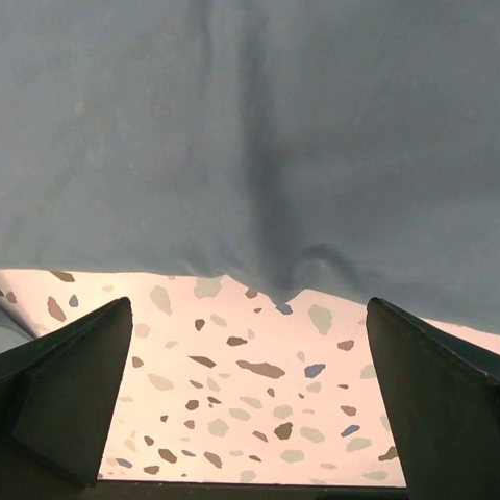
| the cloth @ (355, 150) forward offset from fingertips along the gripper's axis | 7.2 centimetres |
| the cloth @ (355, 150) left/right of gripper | right |
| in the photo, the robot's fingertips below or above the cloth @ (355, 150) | below |
